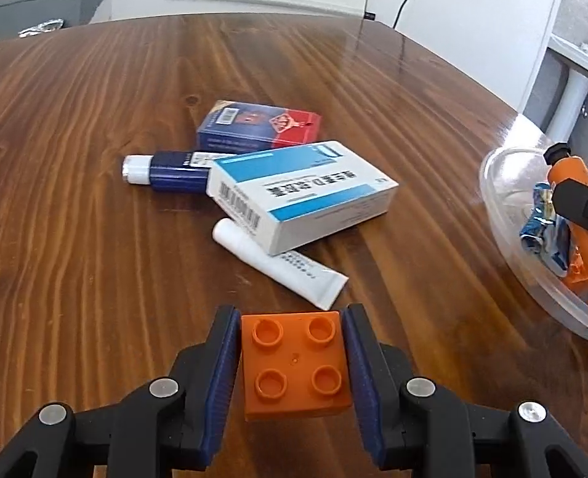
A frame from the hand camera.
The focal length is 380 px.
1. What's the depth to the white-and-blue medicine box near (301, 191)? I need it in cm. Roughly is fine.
21
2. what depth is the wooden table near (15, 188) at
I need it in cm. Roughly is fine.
23
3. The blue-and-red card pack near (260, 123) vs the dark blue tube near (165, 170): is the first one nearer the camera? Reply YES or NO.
NO.
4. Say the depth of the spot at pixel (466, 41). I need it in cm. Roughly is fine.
106
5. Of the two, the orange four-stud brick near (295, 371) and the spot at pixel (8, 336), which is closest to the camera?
orange four-stud brick near (295, 371)
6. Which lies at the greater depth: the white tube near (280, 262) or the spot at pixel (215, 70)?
spot at pixel (215, 70)
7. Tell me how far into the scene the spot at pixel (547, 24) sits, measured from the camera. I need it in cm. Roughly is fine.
93
